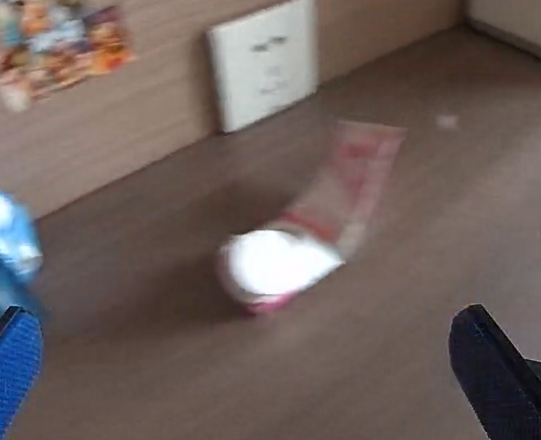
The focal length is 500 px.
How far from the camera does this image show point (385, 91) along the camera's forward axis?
403mm

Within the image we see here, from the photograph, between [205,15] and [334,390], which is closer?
[334,390]

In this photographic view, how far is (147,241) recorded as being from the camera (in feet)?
0.98

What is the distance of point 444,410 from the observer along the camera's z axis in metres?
0.21

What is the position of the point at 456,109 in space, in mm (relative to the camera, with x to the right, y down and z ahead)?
(150, -86, 376)

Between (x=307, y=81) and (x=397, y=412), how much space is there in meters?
0.27

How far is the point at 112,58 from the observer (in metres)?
0.29

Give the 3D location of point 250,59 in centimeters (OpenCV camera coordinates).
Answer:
(-1.4, -11.4, 34.4)

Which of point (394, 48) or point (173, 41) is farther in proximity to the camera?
point (394, 48)

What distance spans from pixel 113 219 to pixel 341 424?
0.19 m

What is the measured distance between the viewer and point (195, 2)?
0.30m

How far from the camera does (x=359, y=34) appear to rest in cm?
41.1

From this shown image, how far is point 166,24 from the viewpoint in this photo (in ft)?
0.99

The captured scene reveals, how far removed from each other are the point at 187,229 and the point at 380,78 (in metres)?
0.23

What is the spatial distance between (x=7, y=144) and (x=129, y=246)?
0.329ft

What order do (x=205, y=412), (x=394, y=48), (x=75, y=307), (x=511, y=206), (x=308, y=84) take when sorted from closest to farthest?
(x=205, y=412), (x=75, y=307), (x=511, y=206), (x=308, y=84), (x=394, y=48)

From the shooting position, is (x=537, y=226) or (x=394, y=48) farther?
(x=394, y=48)

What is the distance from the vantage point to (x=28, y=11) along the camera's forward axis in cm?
24.1

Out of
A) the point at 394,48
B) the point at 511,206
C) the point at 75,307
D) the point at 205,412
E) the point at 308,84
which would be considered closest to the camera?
the point at 205,412

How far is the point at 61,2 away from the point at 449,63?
0.34 meters

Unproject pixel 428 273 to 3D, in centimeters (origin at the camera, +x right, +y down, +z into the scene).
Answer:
(8.7, 3.0, 26.6)

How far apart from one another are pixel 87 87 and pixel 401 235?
0.21 m

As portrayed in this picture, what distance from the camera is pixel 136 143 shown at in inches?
13.33
